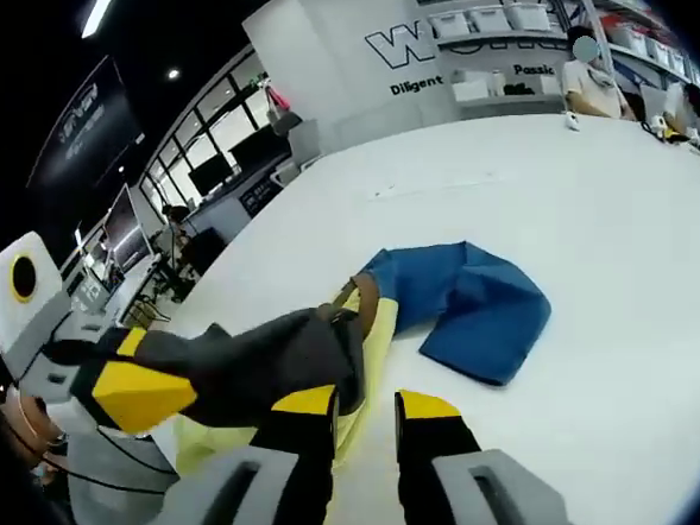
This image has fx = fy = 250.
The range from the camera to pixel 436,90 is 196.6 centimetres.
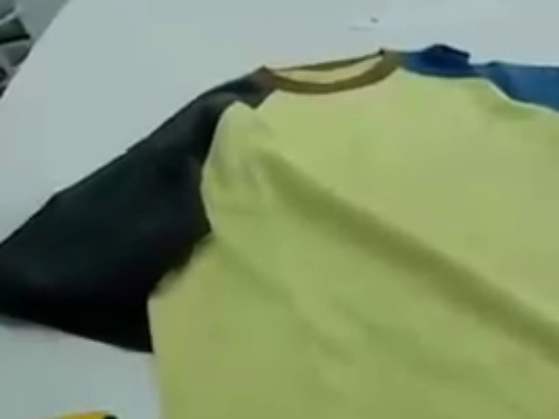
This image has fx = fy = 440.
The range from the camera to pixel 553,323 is 18.6 centimetres.
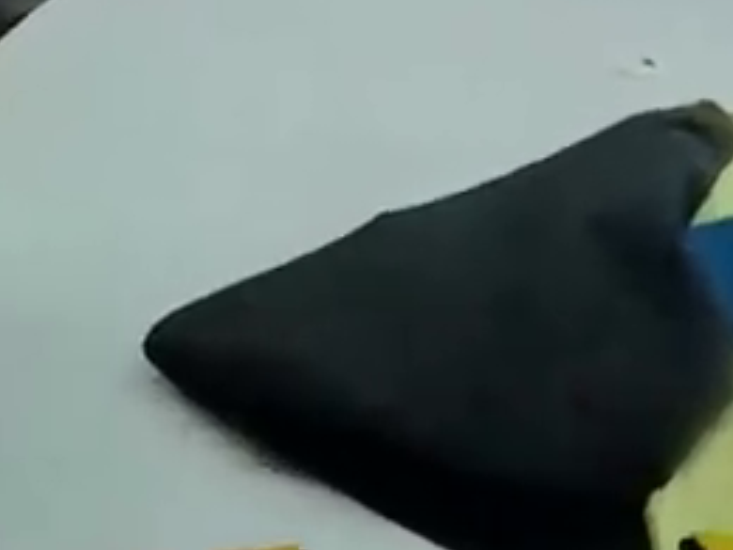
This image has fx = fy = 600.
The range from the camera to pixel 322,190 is 24.3 centimetres.
